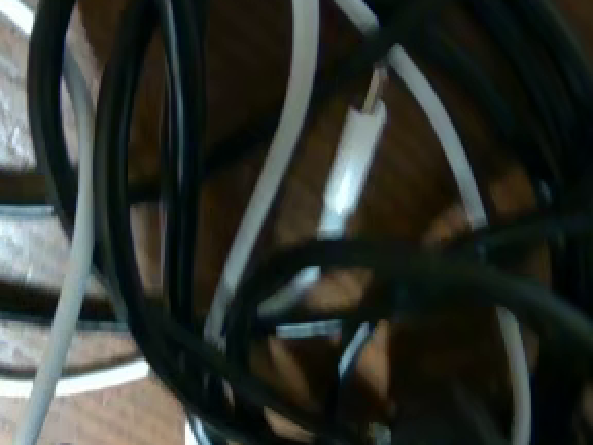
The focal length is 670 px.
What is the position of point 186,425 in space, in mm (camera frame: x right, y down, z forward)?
(-22, 41, 132)

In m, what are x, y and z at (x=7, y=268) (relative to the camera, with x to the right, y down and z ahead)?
(-0.050, 0.008, 0.110)

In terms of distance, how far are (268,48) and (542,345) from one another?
0.260ft

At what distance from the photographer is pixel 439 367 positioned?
0.463ft

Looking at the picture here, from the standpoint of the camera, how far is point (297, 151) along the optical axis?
0.370 ft

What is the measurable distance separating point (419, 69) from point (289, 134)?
0.086 ft

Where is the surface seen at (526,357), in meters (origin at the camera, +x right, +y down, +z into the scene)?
(0.044, 0.027, 0.136)

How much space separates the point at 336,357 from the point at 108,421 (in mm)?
47

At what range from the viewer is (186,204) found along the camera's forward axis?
0.344 feet

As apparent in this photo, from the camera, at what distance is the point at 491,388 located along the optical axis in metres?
0.144

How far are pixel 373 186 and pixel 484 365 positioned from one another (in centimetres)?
4.9

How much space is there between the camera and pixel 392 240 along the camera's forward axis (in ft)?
0.414

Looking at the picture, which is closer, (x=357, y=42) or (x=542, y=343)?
(x=357, y=42)

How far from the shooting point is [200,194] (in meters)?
0.106

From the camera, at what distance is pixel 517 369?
0.447 feet

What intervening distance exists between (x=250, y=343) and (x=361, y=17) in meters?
0.059

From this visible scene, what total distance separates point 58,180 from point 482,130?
0.073 meters

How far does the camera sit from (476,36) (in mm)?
115

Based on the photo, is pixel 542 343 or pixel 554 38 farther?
pixel 542 343

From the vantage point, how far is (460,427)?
0.109 metres
